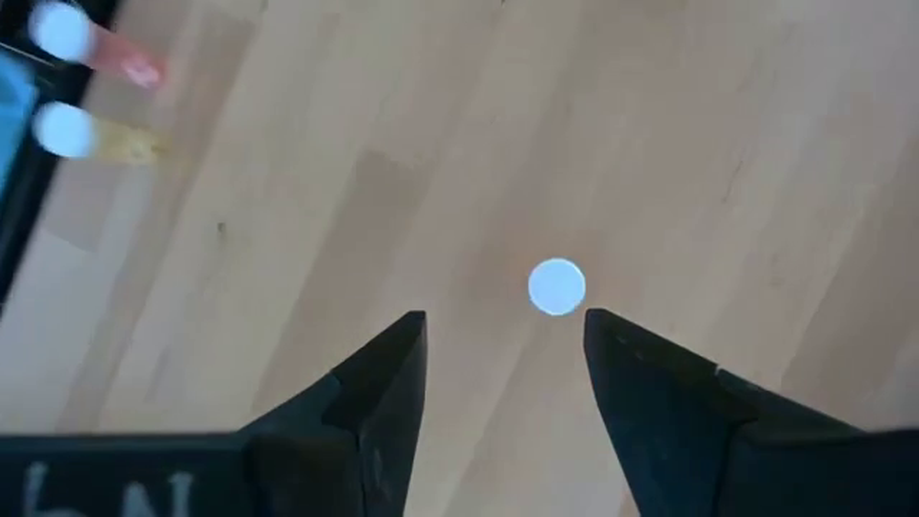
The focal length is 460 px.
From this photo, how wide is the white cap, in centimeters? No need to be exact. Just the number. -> 3
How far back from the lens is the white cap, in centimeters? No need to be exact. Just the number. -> 22
